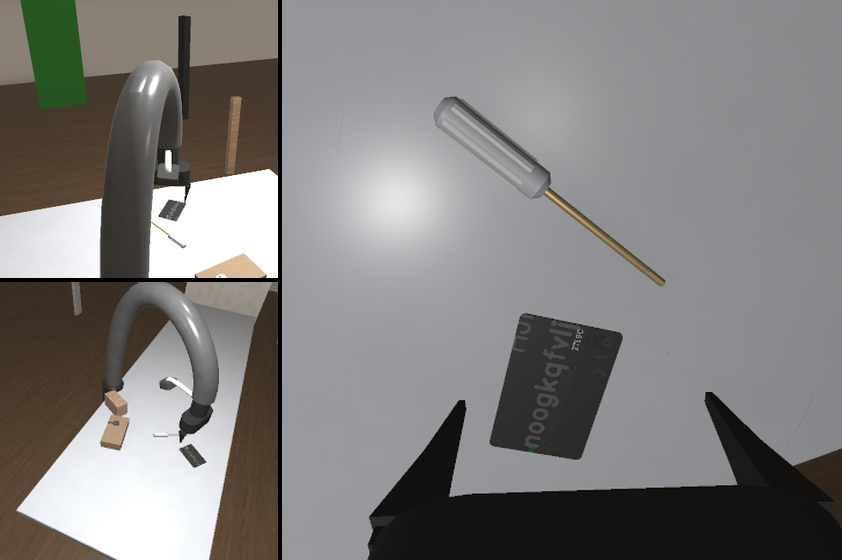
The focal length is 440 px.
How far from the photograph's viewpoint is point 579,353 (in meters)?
0.227

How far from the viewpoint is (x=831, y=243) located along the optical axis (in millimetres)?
212

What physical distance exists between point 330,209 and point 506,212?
3.07 inches

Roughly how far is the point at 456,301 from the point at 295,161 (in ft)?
0.300

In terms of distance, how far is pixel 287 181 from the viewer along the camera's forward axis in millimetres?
188

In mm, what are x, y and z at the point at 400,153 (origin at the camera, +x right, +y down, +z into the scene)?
(-69, -54, 186)

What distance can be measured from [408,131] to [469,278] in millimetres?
70

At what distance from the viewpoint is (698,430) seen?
0.827ft

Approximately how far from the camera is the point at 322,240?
0.199 metres

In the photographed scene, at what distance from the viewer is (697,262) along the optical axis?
21.2 cm

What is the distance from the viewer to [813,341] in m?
0.233

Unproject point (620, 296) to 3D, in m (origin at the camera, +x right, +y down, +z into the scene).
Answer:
(0.028, 0.008, 0.217)

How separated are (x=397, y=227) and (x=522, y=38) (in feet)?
0.313

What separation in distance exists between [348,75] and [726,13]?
0.498 feet

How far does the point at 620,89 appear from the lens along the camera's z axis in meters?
0.181

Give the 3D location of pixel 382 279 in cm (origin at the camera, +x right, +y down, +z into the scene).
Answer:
(-8.6, 0.0, 20.7)

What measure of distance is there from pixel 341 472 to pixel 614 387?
0.165 m

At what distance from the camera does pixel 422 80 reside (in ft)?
0.578
